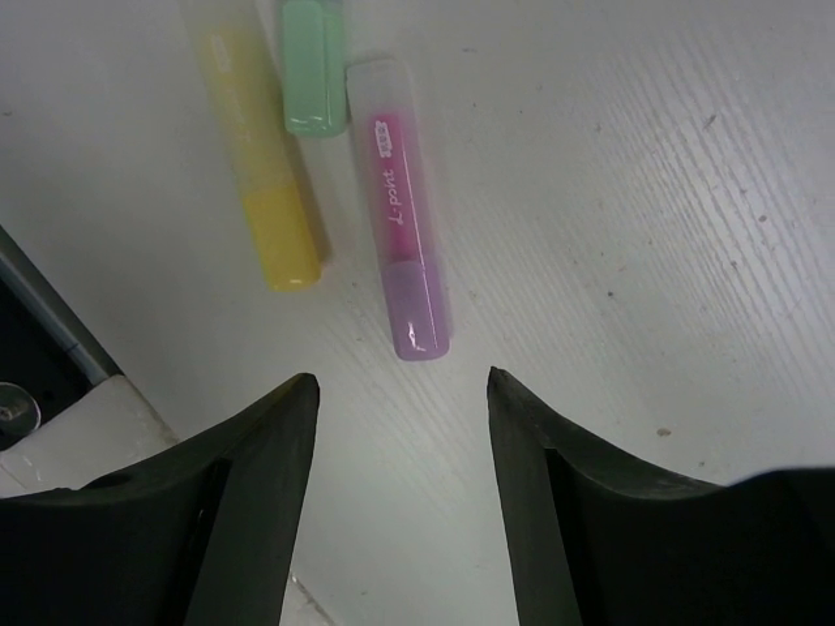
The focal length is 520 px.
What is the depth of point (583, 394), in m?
0.228
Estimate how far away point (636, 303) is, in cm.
21.2
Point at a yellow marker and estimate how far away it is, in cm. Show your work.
Pixel: (225, 29)
Edges: (227, 148), (284, 131)
Size in the image = sqrt((284 - 227)**2 + (148 - 131)**2) = 59 px
Real size ~ 2.2 cm
Distance = focal length * real size / size in the image = 520 * 2.2 / 59 = 19.4 cm
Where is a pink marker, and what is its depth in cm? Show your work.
Pixel: (379, 84)
Edges: (373, 61), (424, 359)
Size in the image = sqrt((424 - 373)**2 + (359 - 61)**2) = 302 px
Real size ~ 11.6 cm
Distance = focal length * real size / size in the image = 520 * 11.6 / 302 = 20.0 cm
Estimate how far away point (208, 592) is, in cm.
7.3
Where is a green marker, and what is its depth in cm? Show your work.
Pixel: (311, 22)
Edges: (284, 69), (344, 67)
Size in the image = sqrt((344 - 284)**2 + (69 - 67)**2) = 60 px
Real size ~ 2.1 cm
Distance = focal length * real size / size in the image = 520 * 2.1 / 60 = 18.2 cm
